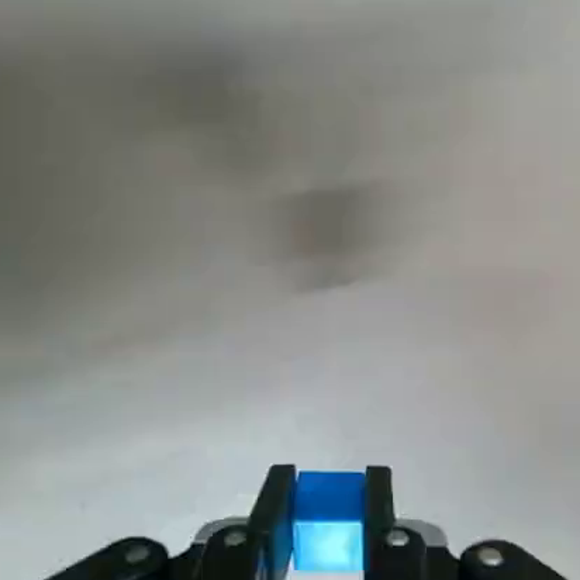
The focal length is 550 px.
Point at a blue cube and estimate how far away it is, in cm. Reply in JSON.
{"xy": [328, 508], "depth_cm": 13.5}
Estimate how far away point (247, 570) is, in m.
0.100
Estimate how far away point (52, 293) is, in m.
0.182
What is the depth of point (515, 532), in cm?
26.3
